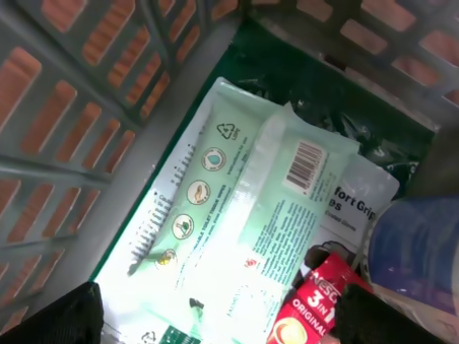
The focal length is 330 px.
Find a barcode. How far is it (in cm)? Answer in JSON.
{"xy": [307, 165], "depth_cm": 17.7}
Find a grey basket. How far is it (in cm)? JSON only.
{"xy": [44, 152], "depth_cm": 11.2}
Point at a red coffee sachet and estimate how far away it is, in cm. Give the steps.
Pixel: (308, 315)
Edges: (287, 297), (327, 332)
Span in pixels = √((327 - 287)² + (332 - 297)²) = 53 px
True span ≈ 2.8 cm
Distance from the camera = focal length · true span / span in pixels = 330 · 2.8 / 53 = 17.4 cm
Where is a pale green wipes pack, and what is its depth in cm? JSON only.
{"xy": [237, 233], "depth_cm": 16.9}
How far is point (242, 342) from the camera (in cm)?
17.7
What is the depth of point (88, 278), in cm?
18.9
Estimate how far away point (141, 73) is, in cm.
14.5
